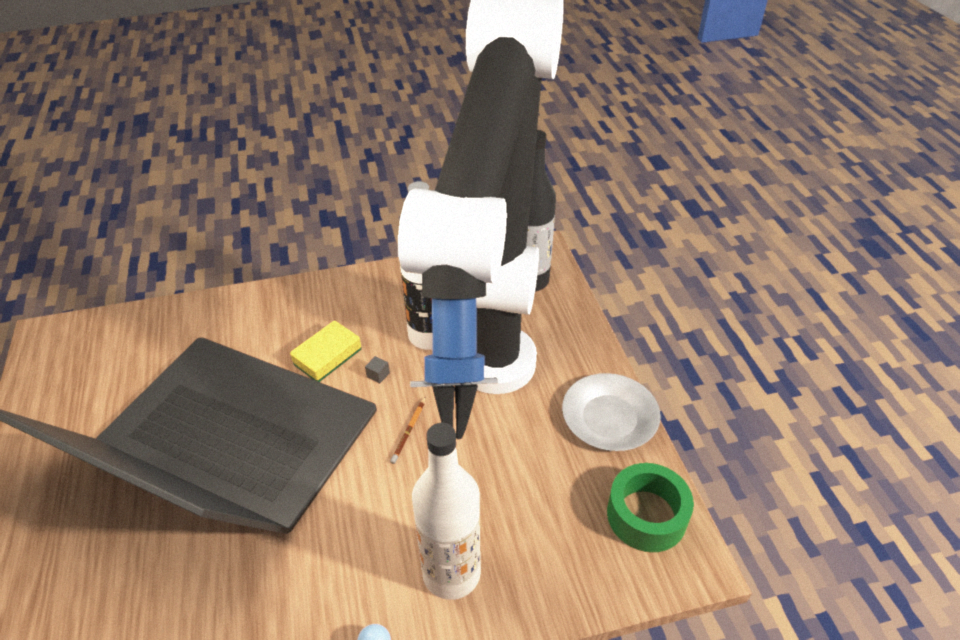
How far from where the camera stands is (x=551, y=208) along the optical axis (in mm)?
1215

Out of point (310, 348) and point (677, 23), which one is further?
point (677, 23)

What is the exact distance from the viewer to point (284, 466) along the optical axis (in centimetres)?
105.8

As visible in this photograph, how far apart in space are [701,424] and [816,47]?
233.5 cm

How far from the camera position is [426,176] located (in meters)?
2.646

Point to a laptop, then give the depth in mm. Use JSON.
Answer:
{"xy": [224, 437], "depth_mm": 1095}

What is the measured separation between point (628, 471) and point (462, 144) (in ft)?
1.621

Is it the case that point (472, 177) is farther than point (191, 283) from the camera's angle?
No

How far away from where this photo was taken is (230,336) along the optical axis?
1.258 metres

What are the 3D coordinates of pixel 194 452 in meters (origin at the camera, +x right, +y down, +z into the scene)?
(-0.419, 0.195, 1.076)

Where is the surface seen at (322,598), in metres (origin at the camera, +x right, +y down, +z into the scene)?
(-0.200, 0.354, 0.932)

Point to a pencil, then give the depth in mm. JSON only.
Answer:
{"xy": [407, 432], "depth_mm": 1104}

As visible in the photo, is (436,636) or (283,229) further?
(283,229)

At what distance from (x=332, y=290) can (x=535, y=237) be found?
386 millimetres

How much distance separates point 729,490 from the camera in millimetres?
1725

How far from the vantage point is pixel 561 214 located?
2482mm

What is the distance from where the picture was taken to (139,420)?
3.669ft

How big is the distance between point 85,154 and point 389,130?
1.145 metres

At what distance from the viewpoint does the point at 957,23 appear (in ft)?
11.546
